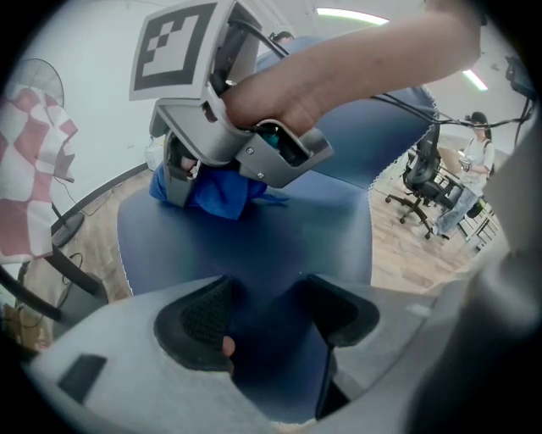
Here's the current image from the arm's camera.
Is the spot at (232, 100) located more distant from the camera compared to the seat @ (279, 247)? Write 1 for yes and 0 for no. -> 0
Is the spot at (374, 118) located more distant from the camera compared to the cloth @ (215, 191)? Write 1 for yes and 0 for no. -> 1
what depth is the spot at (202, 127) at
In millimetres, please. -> 74 mm
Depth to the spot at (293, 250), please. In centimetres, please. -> 13.3 cm
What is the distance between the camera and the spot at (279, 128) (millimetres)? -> 103 mm
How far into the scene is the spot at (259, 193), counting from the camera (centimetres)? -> 15.8 cm
